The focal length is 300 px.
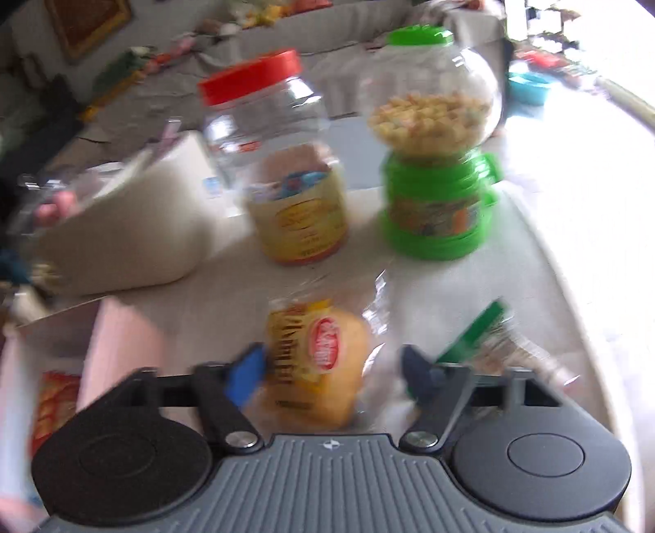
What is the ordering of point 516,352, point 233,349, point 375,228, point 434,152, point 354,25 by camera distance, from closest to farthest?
1. point 516,352
2. point 434,152
3. point 233,349
4. point 375,228
5. point 354,25

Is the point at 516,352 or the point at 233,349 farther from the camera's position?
the point at 233,349

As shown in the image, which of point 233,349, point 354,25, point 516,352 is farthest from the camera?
point 354,25

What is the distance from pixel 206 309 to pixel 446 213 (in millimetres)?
203

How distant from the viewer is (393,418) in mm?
158

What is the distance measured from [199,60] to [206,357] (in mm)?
1917

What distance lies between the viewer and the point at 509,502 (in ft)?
0.12

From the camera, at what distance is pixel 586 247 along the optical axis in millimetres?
188

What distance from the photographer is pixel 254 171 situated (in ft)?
0.67

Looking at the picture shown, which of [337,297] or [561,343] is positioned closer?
[561,343]

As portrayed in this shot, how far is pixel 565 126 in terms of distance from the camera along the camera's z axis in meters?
1.27

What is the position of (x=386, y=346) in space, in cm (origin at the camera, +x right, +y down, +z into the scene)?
(3.5, 4.3, 18.7)

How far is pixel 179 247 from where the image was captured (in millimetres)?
242

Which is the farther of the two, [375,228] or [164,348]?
[375,228]

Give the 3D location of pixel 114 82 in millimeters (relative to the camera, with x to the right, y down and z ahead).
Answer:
(-1455, -1303, 1330)

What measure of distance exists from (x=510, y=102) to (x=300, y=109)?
2.11m

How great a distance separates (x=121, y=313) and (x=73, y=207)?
142 mm

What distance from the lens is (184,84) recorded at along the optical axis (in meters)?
1.46

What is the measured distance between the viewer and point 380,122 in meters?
0.18

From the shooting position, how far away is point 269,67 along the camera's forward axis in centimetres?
14.8

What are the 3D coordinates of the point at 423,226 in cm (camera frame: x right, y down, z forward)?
(6.6, -3.7, 21.2)

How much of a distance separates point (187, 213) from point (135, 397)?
195 millimetres

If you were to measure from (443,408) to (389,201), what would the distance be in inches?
7.13
